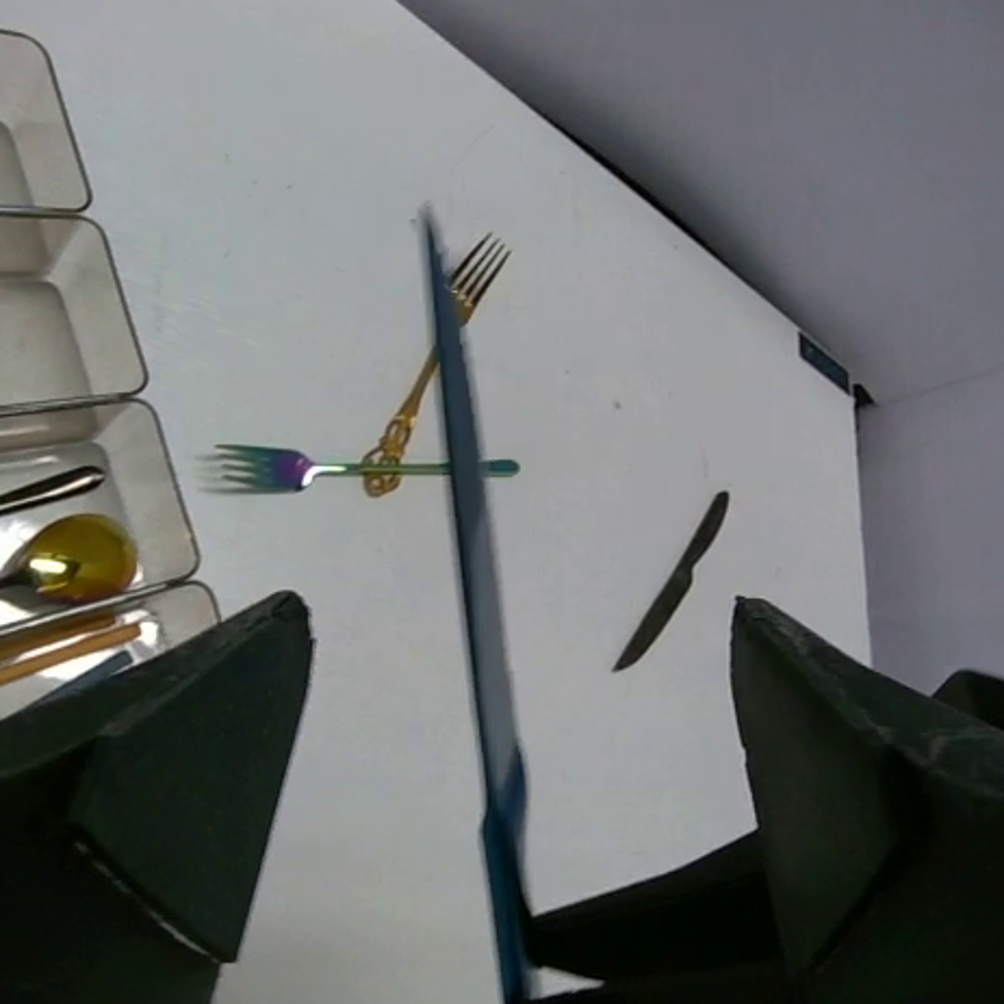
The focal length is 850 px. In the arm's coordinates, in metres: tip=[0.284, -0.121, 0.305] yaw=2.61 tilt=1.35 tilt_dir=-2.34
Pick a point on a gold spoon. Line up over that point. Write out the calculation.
Gold spoon: pixel (79, 562)
Where the gripper would land: (26, 738)
Gap right in the image ≈ 0.003 m
Gap up in the image ≈ 0.074 m
Image right, in the arm's axes = (cos(yaw), sin(yaw)) = (cos(2.61), sin(2.61)) = (-0.862, 0.507)
Image up, in the arm's axes = (-sin(yaw), cos(yaw)) = (-0.507, -0.862)
Move = gap right × image right + gap up × image up = 0.003 × (-0.862, 0.507) + 0.074 × (-0.507, -0.862) = (-0.040, -0.062) m
Goal = tip + move = (0.284, -0.121) + (-0.040, -0.062) = (0.244, -0.183) m
Length of the move = √((-0.040)² + (-0.062)²) = 0.074 m
Lined up to begin with (within 0.02 m)? 0.074 ≥ 0.02, so no
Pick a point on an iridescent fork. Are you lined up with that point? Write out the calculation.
Iridescent fork: pixel (252, 467)
Where the gripper would land: (26, 738)
Gap right in the image ≈ 0.077 m
Gap up in the image ≈ 0.143 m
Image right, in the arm's axes = (cos(yaw), sin(yaw)) = (cos(2.61), sin(2.61)) = (-0.862, 0.507)
Image up, in the arm's axes = (-sin(yaw), cos(yaw)) = (-0.507, -0.862)
Move = gap right × image right + gap up × image up = 0.077 × (-0.862, 0.507) + 0.143 × (-0.507, -0.862) = (-0.139, -0.084) m
Goal = tip + move = (0.284, -0.121) + (-0.139, -0.084) = (0.145, -0.205) m
Length of the move = √((-0.139)² + (-0.084)²) = 0.162 m
Lined up (within 0.02 m)? 0.162 ≥ 0.02, so no
